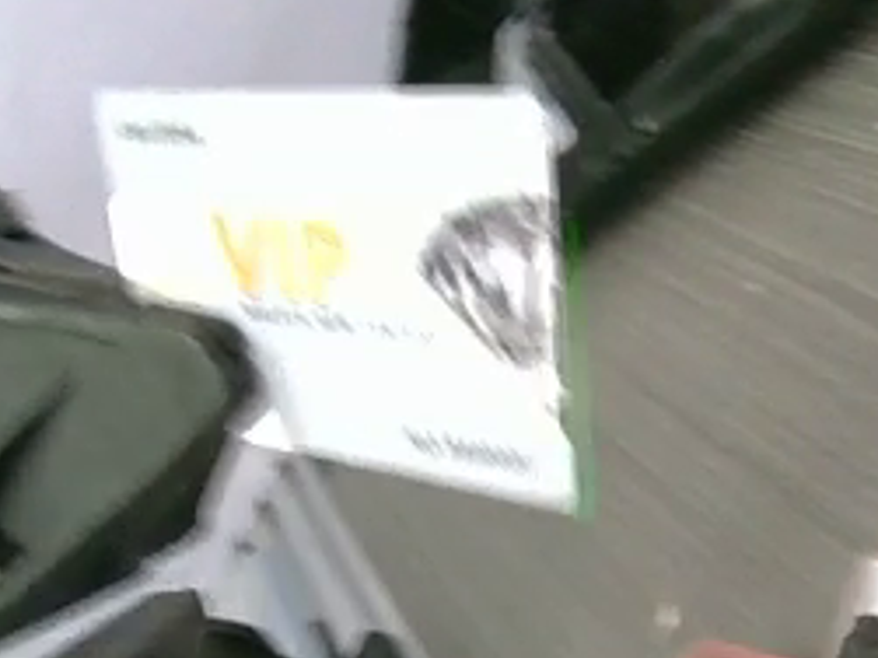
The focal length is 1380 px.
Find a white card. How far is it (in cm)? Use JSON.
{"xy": [372, 229], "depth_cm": 18.7}
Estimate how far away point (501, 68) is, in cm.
70.0
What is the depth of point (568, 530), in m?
0.559
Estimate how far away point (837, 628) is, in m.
0.418
